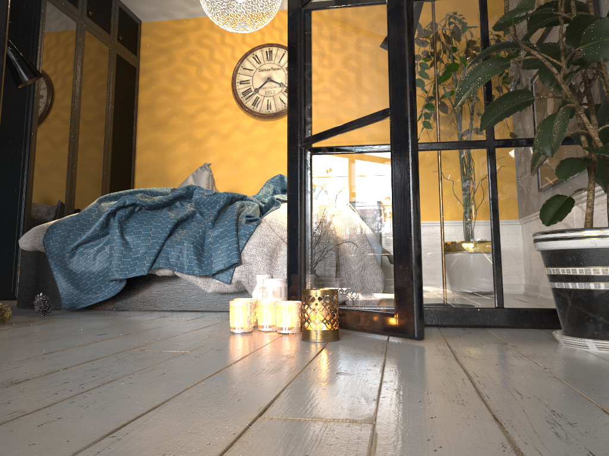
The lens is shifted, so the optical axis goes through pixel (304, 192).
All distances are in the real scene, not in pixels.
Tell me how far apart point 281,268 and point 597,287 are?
1.29m

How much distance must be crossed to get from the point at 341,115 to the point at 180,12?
13.0 ft

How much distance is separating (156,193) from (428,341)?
2.00 m

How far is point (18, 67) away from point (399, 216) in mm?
2334

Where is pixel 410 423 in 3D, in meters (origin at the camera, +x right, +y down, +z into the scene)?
(0.14, 0.30, 0.68)

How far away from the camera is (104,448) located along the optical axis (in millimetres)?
588

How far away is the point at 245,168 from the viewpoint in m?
4.82

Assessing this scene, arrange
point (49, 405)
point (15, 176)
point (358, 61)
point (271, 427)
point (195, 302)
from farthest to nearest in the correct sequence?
point (15, 176), point (195, 302), point (358, 61), point (49, 405), point (271, 427)

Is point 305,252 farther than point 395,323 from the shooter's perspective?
Yes

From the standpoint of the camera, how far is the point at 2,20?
2.28 metres

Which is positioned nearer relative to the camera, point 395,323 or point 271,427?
point 271,427

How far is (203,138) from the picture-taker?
4.93m

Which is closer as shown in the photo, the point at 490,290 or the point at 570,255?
the point at 570,255

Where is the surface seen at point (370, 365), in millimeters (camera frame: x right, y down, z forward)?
(136, 359, 1087)

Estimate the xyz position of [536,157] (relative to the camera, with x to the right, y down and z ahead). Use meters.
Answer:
(0.67, -0.10, 1.52)

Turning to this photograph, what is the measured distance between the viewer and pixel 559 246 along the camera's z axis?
1.32 meters

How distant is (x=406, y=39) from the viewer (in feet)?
4.96

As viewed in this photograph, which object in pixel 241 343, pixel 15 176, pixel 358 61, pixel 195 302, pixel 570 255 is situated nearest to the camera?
pixel 570 255

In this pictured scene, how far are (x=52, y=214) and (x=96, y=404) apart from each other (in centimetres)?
335

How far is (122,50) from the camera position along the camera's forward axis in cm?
482

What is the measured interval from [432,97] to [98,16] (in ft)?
11.6

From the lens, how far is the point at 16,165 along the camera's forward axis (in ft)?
11.7

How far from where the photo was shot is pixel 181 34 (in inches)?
202
